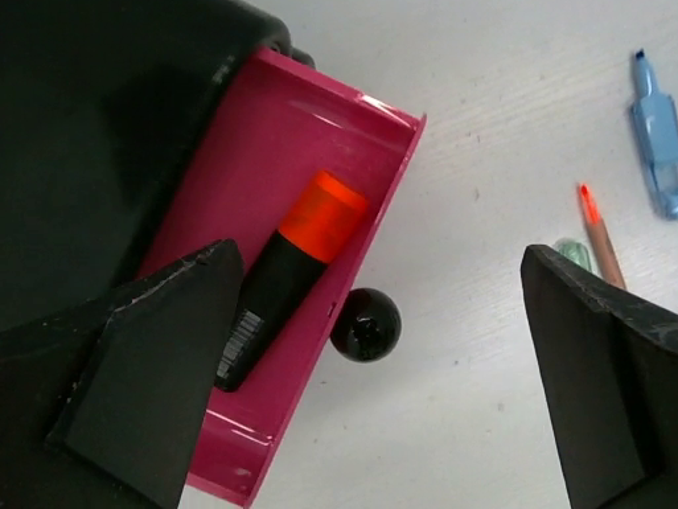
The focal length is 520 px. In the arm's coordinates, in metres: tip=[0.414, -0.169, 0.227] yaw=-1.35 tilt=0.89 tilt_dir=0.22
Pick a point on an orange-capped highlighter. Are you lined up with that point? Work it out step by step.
Orange-capped highlighter: at (325, 214)
Spot straight below the gripper: (390, 223)
Gap right in the image: about -0.024 m
Gap up in the image: about 0.010 m
Image right, in the arm's axes = (cos(yaw), sin(yaw)) = (cos(-1.35), sin(-1.35)) = (0.219, -0.976)
Image up, in the arm's axes = (-sin(yaw), cos(yaw)) = (0.976, 0.219)
Move = gap right * image right + gap up * image up = -0.024 * (0.219, -0.976) + 0.010 * (0.976, 0.219) = (0.005, 0.026) m
New position = tip + move = (0.414, -0.169) + (0.005, 0.026) = (0.419, -0.143) m
Distance to move = sqrt(0.005^2 + 0.026^2) = 0.026 m
Lined up (within 0.02 m)? 0.026 >= 0.02, so no
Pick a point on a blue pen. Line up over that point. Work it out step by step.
Blue pen: at (652, 111)
Spot straight below the gripper: (390, 223)
Gap right in the image: about 0.175 m
Gap up in the image: about 0.076 m
Image right, in the arm's axes = (cos(yaw), sin(yaw)) = (cos(-1.35), sin(-1.35)) = (0.219, -0.976)
Image up, in the arm's axes = (-sin(yaw), cos(yaw)) = (0.976, 0.219)
Move = gap right * image right + gap up * image up = 0.175 * (0.219, -0.976) + 0.076 * (0.976, 0.219) = (0.113, -0.154) m
New position = tip + move = (0.414, -0.169) + (0.113, -0.154) = (0.527, -0.323) m
Distance to move = sqrt(0.113^2 + (-0.154)^2) = 0.191 m
Already lined up (within 0.02 m)? 0.191 >= 0.02, so no
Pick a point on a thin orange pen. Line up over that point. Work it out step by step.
Thin orange pen: at (596, 230)
Spot straight below the gripper: (390, 223)
Gap right in the image: about 0.140 m
Gap up in the image: about -0.005 m
Image right, in the arm's axes = (cos(yaw), sin(yaw)) = (cos(-1.35), sin(-1.35)) = (0.219, -0.976)
Image up, in the arm's axes = (-sin(yaw), cos(yaw)) = (0.976, 0.219)
Move = gap right * image right + gap up * image up = 0.140 * (0.219, -0.976) + (-0.005) * (0.976, 0.219) = (0.026, -0.138) m
New position = tip + move = (0.414, -0.169) + (0.026, -0.138) = (0.440, -0.307) m
Distance to move = sqrt(0.026^2 + (-0.138)^2) = 0.140 m
Already lined up (within 0.02 m)? 0.140 >= 0.02, so no
